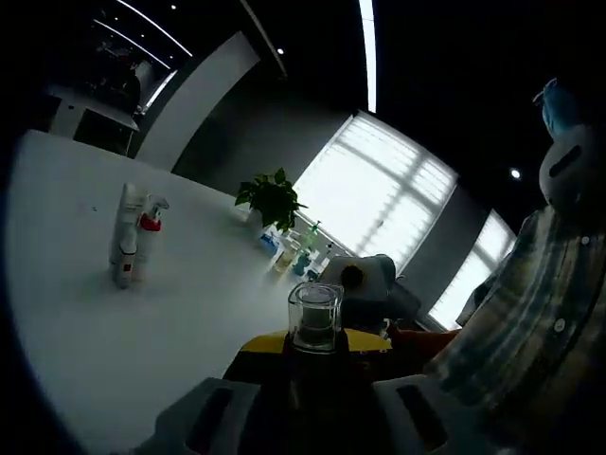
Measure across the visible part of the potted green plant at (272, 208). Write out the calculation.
Actual size ≈ 34.7 cm
Opposite edges: (254, 179), (286, 229)
Size in pixels = √((286 − 254)² + (229 − 179)²) = 59 px
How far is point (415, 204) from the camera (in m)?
2.255
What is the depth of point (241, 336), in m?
0.369
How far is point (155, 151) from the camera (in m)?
1.834
